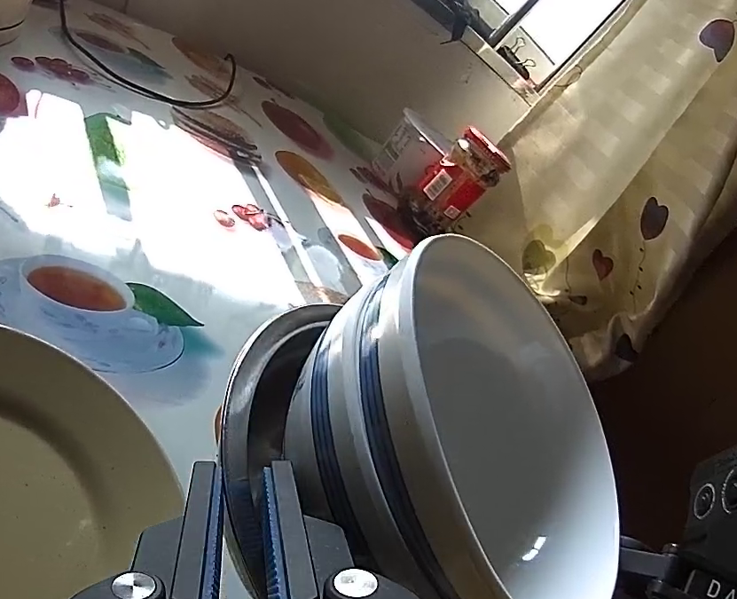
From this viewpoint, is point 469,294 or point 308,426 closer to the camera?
point 308,426

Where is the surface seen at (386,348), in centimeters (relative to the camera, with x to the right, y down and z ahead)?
(0.3, 0.9, 10.3)

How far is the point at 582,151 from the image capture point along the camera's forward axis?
2.378ft

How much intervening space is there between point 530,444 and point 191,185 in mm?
297

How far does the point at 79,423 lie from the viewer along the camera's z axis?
0.167 m

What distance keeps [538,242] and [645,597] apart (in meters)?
0.621

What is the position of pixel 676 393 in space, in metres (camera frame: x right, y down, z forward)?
(0.682, 0.182, 1.037)

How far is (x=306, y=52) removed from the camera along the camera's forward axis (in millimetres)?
661

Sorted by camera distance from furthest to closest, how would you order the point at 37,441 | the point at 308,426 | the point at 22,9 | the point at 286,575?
the point at 22,9 > the point at 37,441 > the point at 308,426 > the point at 286,575

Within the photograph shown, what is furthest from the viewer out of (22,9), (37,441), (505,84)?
(505,84)

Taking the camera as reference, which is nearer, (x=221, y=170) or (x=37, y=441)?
(x=37, y=441)

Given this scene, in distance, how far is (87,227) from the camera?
0.270 m

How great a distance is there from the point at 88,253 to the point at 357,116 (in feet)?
1.870

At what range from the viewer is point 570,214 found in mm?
739

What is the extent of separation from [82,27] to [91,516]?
0.478 metres

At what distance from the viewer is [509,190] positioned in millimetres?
778

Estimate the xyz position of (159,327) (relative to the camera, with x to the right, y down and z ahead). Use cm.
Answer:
(-10.6, 1.4, 26.3)

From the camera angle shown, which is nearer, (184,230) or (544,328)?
(544,328)

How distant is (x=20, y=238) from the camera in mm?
230

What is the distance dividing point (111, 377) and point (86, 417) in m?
0.054

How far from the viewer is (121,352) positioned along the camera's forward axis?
23.5 centimetres

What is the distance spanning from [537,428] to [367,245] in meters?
0.354

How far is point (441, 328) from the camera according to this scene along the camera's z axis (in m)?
0.156
